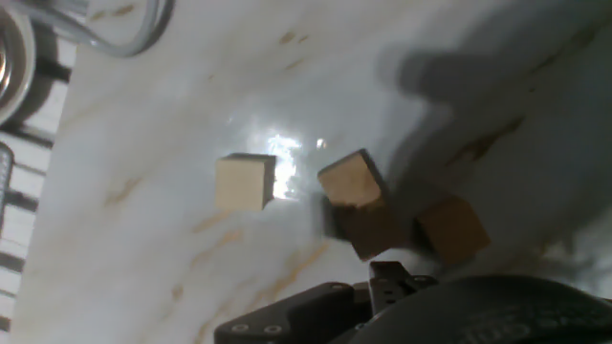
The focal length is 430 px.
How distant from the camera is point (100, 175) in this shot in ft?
0.967

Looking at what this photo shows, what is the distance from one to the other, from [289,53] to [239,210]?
110mm

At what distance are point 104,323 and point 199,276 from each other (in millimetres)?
76

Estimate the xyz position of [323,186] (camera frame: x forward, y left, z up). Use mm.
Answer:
(261, -7, -8)

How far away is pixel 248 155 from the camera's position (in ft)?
0.937

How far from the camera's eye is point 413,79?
0.919ft

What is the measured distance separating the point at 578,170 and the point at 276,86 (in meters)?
0.203

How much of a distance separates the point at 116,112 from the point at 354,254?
0.610ft

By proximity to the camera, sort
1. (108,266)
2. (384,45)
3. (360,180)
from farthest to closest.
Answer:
(108,266) > (384,45) > (360,180)

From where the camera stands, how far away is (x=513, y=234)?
0.941ft

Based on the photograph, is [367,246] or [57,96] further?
[57,96]

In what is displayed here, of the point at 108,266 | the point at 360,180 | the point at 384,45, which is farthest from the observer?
the point at 108,266

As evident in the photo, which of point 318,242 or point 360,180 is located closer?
point 360,180

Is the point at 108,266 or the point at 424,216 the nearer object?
the point at 424,216

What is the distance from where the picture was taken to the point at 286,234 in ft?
0.963

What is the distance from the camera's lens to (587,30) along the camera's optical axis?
274 mm

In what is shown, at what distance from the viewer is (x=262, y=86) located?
28.4 centimetres

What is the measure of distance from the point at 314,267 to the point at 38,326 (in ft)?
0.661

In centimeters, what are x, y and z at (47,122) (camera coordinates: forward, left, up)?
(29.5, 18.0, 3.5)

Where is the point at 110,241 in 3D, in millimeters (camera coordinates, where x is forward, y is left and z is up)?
(299, 139, -47)

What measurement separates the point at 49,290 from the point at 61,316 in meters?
0.020

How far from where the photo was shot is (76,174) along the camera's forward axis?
0.969ft

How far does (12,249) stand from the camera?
0.304 meters
